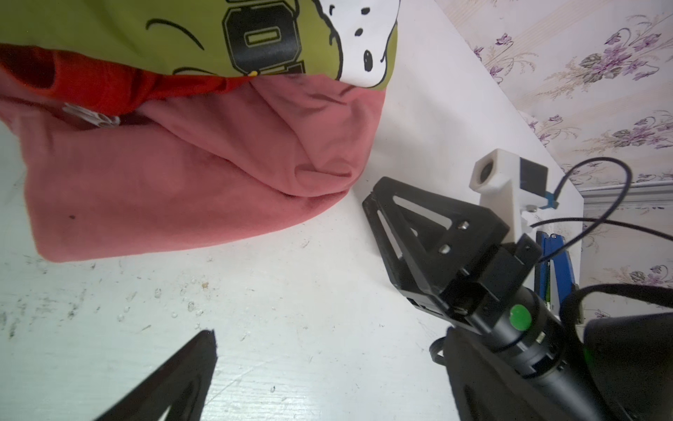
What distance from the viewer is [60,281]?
0.133 m

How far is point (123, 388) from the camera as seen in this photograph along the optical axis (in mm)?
145

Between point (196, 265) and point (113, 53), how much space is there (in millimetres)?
120

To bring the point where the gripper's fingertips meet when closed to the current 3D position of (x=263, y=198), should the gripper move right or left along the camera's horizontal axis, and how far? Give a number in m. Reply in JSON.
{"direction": "left", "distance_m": 0.049}

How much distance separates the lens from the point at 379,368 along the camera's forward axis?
0.248 m

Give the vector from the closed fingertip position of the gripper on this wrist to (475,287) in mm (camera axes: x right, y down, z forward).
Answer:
(92, -3, 56)

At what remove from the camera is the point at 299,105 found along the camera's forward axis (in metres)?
0.178

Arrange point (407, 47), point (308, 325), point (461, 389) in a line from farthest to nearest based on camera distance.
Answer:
point (407, 47) > point (308, 325) > point (461, 389)

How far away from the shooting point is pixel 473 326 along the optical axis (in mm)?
140

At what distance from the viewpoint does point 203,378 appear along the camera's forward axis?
86 mm

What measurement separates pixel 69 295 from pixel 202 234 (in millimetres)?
74

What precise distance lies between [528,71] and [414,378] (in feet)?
1.626

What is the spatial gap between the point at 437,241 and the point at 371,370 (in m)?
0.152

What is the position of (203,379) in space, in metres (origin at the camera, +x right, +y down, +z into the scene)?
(-0.047, 0.059, 0.086)

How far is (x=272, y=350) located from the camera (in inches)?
7.53

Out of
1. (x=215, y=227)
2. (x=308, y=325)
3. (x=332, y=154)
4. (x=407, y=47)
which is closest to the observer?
(x=215, y=227)

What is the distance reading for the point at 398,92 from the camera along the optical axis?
0.277 m

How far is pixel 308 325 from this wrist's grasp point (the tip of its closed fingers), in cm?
12.5

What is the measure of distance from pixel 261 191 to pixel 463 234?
14.7 centimetres

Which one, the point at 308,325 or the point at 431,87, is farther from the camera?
the point at 431,87

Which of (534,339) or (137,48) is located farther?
(534,339)

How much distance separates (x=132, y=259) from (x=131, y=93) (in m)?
0.093

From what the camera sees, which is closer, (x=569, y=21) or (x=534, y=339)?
(x=534, y=339)

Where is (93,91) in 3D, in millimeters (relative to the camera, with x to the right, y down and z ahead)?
(-116, -52, 114)

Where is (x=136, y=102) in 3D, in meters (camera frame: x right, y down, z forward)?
(-0.108, -0.054, 0.130)

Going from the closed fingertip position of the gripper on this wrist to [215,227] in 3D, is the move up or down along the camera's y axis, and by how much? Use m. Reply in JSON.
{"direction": "up", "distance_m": 0.038}

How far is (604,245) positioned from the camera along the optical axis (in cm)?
62.8
